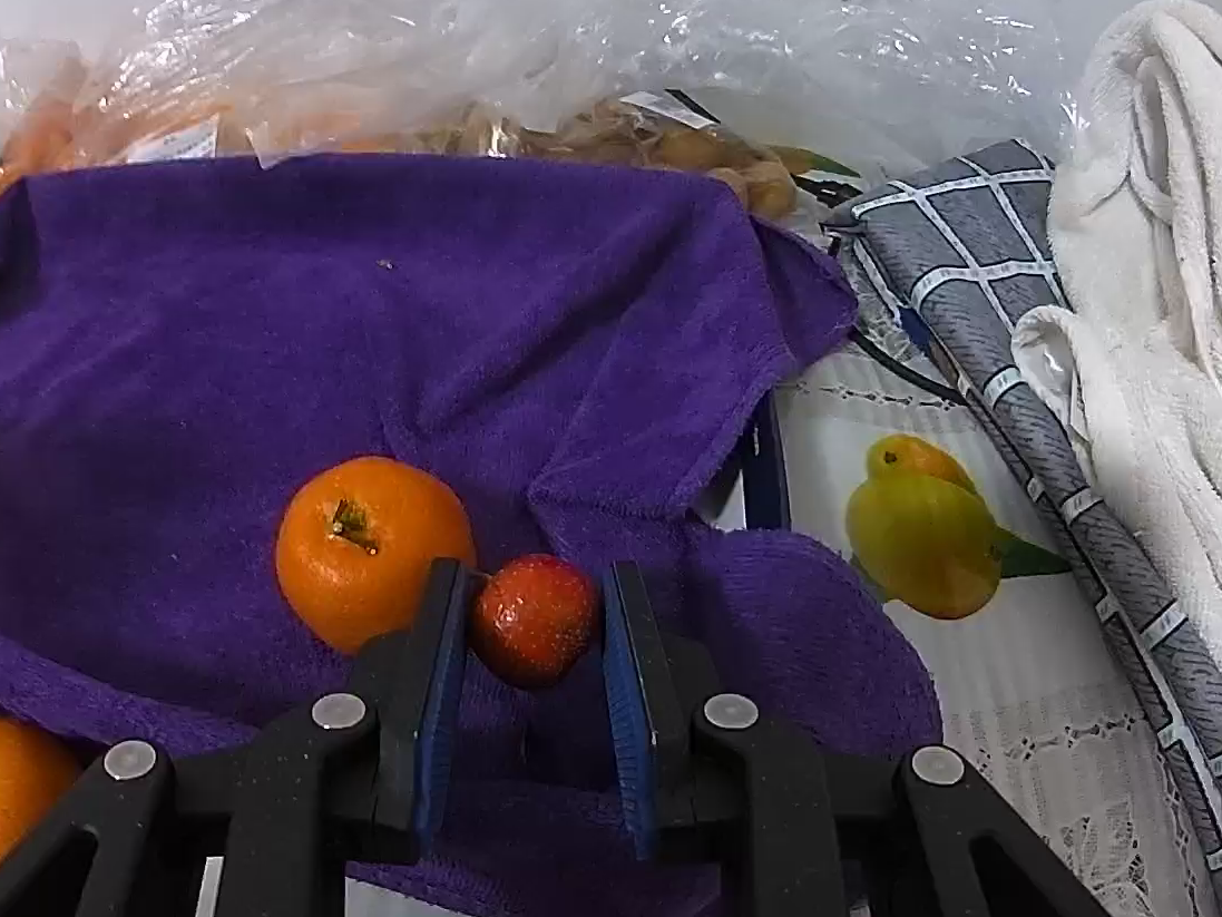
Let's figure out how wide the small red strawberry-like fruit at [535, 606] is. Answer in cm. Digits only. 2.0
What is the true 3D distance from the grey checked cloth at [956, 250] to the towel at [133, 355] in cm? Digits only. 28.6
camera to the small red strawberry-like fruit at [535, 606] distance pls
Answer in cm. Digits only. 10.6
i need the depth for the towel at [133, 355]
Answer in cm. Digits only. 20.9
